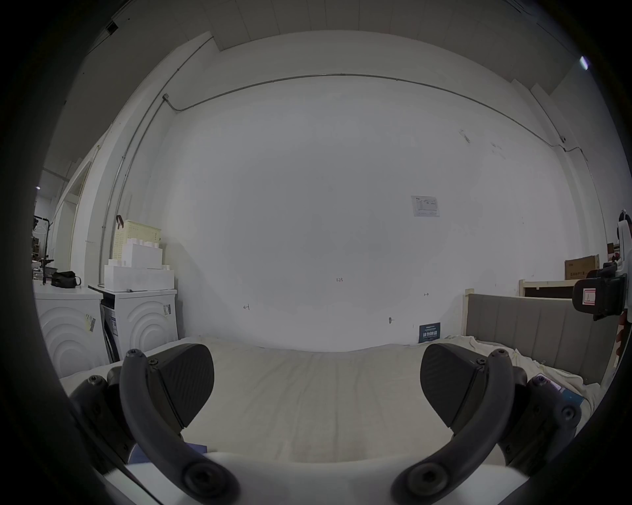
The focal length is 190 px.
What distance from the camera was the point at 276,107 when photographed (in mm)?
1434

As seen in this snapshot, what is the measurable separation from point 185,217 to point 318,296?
4.310 ft

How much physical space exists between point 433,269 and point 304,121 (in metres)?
1.590

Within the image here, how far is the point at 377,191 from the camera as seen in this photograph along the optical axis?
1245mm

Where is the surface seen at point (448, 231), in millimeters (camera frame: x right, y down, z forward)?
(987, -164, 1165)

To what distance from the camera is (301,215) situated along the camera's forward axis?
4.155ft

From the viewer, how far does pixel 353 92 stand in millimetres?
1394

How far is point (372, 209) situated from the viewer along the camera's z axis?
1.233 meters

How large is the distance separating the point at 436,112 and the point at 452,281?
1.696 meters

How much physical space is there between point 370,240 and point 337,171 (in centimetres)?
56.8

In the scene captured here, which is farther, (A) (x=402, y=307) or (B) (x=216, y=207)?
(B) (x=216, y=207)

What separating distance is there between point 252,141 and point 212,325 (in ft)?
5.157

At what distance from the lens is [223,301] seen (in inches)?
48.69

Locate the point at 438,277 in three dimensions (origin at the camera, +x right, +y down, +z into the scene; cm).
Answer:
(86.2, 17.1, 113.3)

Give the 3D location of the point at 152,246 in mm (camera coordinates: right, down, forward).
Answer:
(-1170, -48, 995)

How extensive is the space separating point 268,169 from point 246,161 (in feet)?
0.780

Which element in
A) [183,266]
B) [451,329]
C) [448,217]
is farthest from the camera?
[183,266]

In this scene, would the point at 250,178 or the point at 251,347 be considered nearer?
the point at 251,347

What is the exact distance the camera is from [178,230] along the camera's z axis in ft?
4.447

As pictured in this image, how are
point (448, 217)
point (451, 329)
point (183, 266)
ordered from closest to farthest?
1. point (451, 329)
2. point (448, 217)
3. point (183, 266)

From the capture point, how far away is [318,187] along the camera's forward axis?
4.209 feet

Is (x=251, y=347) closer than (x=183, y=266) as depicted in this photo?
Yes

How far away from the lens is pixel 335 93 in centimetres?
140.7
